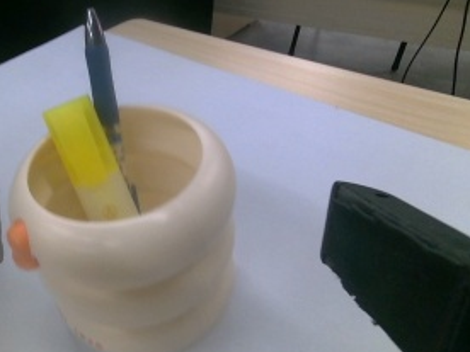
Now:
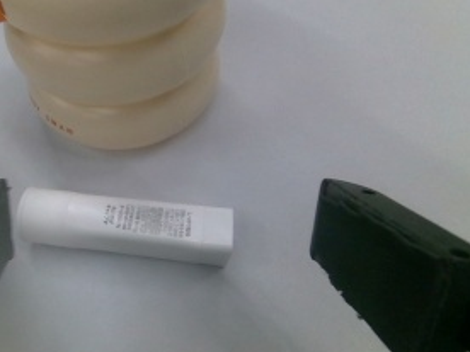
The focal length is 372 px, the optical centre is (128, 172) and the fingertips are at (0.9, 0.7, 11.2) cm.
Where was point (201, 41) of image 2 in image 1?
[218, 261]
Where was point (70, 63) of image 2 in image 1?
[100, 296]
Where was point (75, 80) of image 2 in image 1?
[105, 311]
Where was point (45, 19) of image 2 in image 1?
[75, 272]
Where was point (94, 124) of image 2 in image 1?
[123, 341]
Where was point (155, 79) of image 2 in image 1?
[180, 303]
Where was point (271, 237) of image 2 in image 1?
out of view
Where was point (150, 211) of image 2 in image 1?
out of view
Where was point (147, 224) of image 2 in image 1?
out of view
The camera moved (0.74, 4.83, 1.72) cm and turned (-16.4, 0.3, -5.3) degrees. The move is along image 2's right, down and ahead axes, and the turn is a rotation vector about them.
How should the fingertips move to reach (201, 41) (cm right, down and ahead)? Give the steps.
Same point in image 1: (218, 261)
Lens distortion: small
Without the rotation = (218, 261) rotated by (16.4, -0.3, 5.3) degrees = (210, 161)
Shift in y = 161 - 41 = 120 px
Pixels from centre = 161 - 172 = -11 px
Depth = (focal length * move down - pixels from centre * move ahead) / shift = (372 * 4.83 - (-11) * 1.72) / 120 = (1796.76 - (-18.92)) / 120 = 1815.68 / 120 = 15.1 cm
Right of the camera = (x - centre x) * depth / focal length = (201 - 128) * 15.1 / 372 = 3.0 cm
Down from the camera = (y - centre y) * depth / focal length = (41 - 172) * 15.1 / 372 = -5.3 cm
From the fingertips = (right, down, depth) - fingertips = (3.0, -5.3, 15.1) - (0.9, 0.7, 11.2) = (2.1, -6.0, 3.9) cm
Between the fingers? no
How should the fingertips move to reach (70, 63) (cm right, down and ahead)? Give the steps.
Same point in image 1: (100, 296)
Lens distortion: small
Without the rotation = (100, 296) rotated by (16.4, -0.3, 5.3) degrees = (93, 182)
Shift in y = 182 - 63 = 119 px
Pixels from centre = 182 - 172 = 10 px
Depth = (focal length * move down - pixels from centre * move ahead) / shift = (372 * 4.83 - 10 * 1.72) / 119 = (1796.76 - 17.2) / 119 = 1779.56 / 119 = 15.0 cm
Right of the camera = (x - centre x) * depth / focal length = (70 - 128) * 15.0 / 372 = -2.3 cm
Down from the camera = (y - centre y) * depth / focal length = (63 - 172) * 15.0 / 372 = -4.4 cm
From the fingertips = (right, down, depth) - fingertips = (-2.3, -4.4, 15.0) - (0.9, 0.7, 11.2) = (-3.2, -5.1, 3.8) cm
Between the fingers? no
